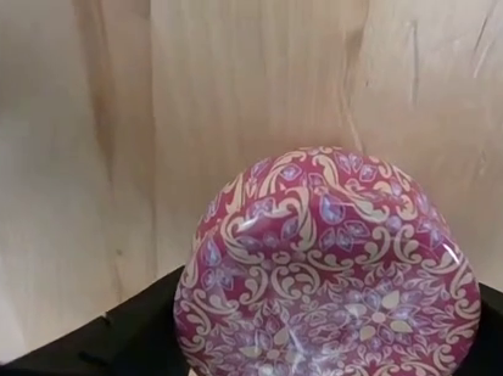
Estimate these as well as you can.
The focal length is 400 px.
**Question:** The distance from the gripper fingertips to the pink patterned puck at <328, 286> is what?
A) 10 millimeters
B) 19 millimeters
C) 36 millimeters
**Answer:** C) 36 millimeters

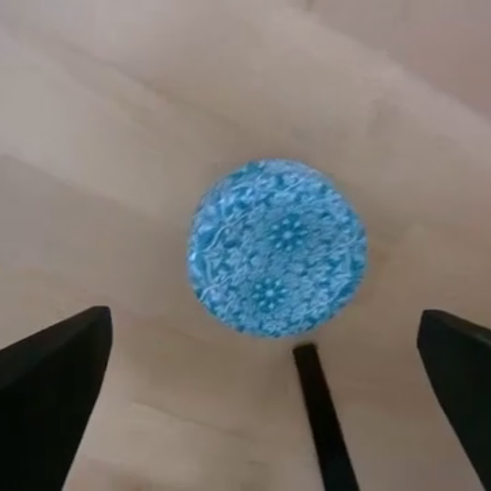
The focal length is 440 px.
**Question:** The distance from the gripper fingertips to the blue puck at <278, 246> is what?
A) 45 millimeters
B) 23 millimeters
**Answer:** A) 45 millimeters

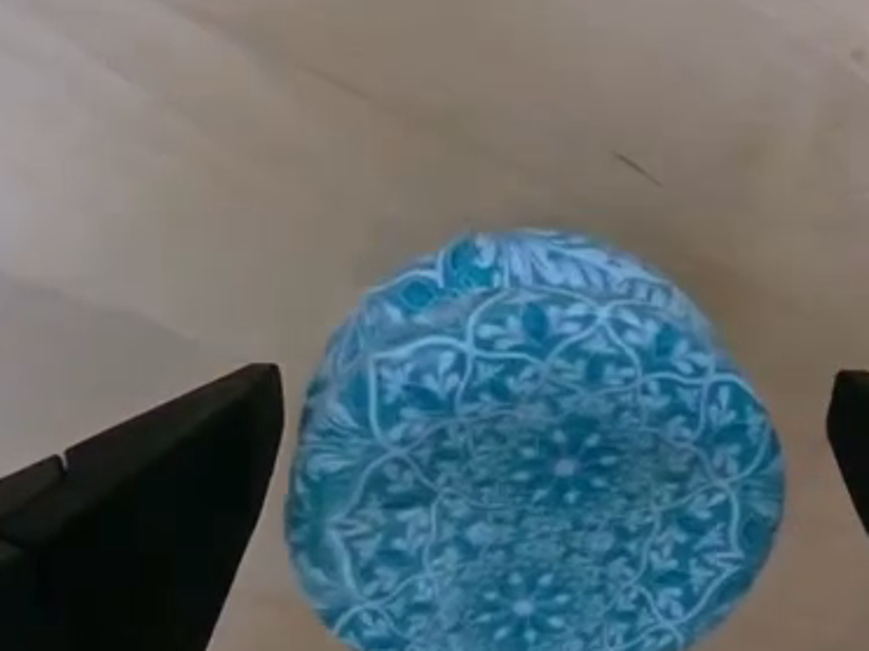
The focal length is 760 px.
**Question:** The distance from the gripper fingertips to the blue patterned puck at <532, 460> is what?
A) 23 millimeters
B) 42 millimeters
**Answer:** A) 23 millimeters

